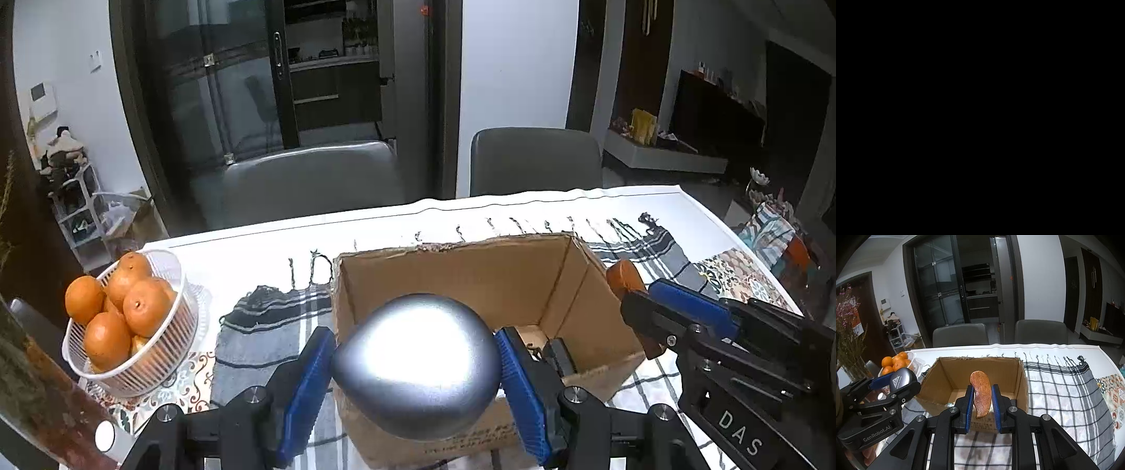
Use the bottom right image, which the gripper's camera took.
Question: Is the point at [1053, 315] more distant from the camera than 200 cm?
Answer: no

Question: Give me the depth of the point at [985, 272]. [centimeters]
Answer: approximately 251.1 cm

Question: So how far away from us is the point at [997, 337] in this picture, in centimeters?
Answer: approximately 229.4 cm

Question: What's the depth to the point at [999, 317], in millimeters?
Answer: approximately 1541 mm

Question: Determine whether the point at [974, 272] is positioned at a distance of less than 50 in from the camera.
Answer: no

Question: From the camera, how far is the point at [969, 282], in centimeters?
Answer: approximately 286.3 cm

